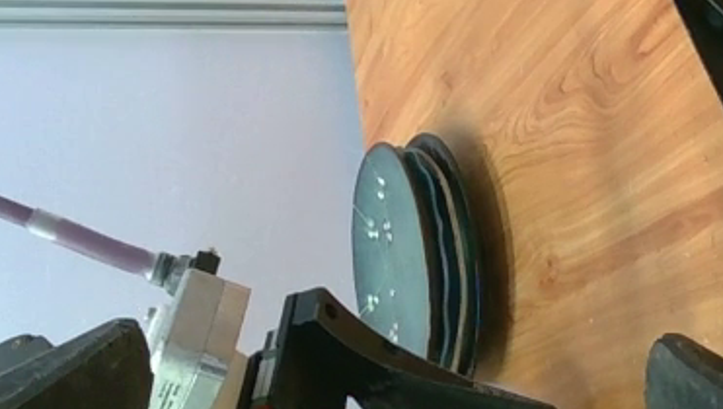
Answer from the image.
Given 650 mm, is the spot at pixel (349, 365) nearer the camera than that?
(A) No
(B) Yes
(B) Yes
Under 360 mm from the camera, the spot at pixel (188, 394)?
(A) Yes
(B) No
(A) Yes
At what distance from the camera does the spot at pixel (112, 94) appear?
(A) 1822 mm
(B) 976 mm
(C) 523 mm
(B) 976 mm
Depth check: which is nearer the camera, the spot at pixel (657, 113) or the spot at pixel (104, 172)?
(A) the spot at pixel (104, 172)
(B) the spot at pixel (657, 113)
(B) the spot at pixel (657, 113)
Can you tell how far the spot at pixel (384, 332) is from the camera?
(A) 737 mm
(B) 1048 mm
(A) 737 mm
please estimate depth for the spot at pixel (182, 283)
(A) 112 mm
(B) 276 mm
(C) 176 mm
(B) 276 mm
